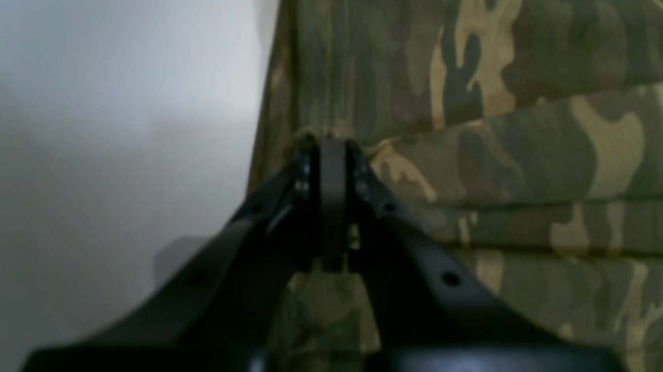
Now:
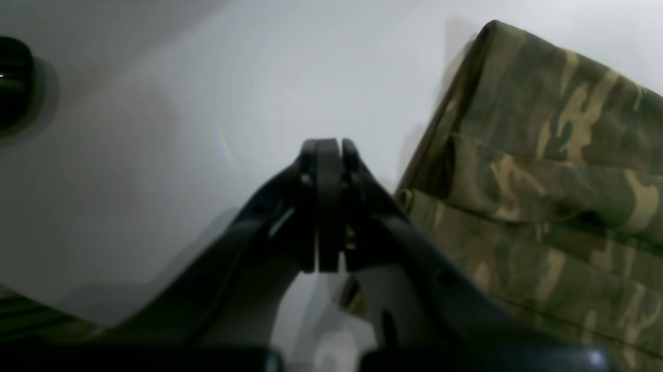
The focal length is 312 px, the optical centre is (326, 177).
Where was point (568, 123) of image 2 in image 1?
[471, 36]
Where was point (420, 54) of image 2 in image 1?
[211, 7]
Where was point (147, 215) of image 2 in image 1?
out of view
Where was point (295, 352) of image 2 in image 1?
out of view
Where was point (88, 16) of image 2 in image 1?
out of view
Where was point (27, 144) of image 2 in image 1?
out of view
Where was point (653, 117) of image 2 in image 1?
out of view
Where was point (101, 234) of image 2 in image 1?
out of view
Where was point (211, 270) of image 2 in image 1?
on the gripper
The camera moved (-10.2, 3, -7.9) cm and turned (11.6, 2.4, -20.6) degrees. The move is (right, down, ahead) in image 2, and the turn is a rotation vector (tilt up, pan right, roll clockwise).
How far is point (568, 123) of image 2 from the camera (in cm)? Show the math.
Same point in image 1: (471, 36)
Lens distortion: small
Without the rotation = (471, 36) rotated by (-11.6, -2.4, 20.6) degrees = (475, 159)
Parallax in x = 475 - 568 = -93 px
Pixels from centre = 475 - 326 = 149 px
Depth = (focal length * move right - pixels from centre * move ahead) / parallax = (312 * (-10.2) - 149 * (-7.9)) / (-93) = (-3182.4 - (-1177.1)) / (-93) = -2005.3 / (-93) = 21.6 cm
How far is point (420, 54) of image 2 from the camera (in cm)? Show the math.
Same point in image 1: (211, 7)
Lens distortion: small
Without the rotation = (211, 7) rotated by (-11.6, -2.4, 20.6) degrees = (259, 51)
Parallax in x = 259 - 420 = -161 px
Pixels from centre = 259 - 326 = -67 px
Depth = (focal length * move right - pixels from centre * move ahead) / parallax = (312 * (-10.2) - (-67) * (-7.9)) / (-161) = (-3182.4 - 529.3) / (-161) = -3711.7 / (-161) = 23.1 cm
